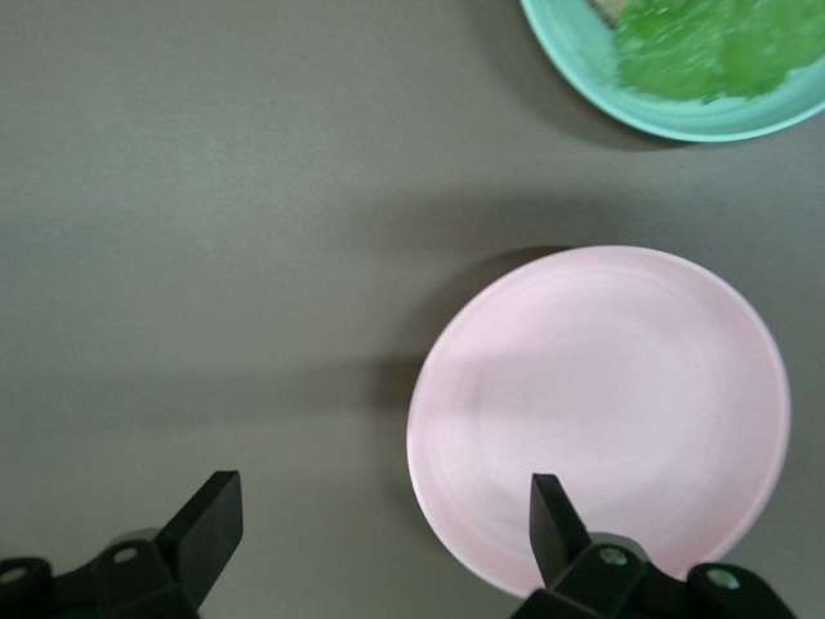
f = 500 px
Does the pink plate surpass 40 cm in width? Return JSON.
Answer: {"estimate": false}
Camera-to-pink plate range, in cm? Return JSON.
Answer: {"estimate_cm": 28.1}
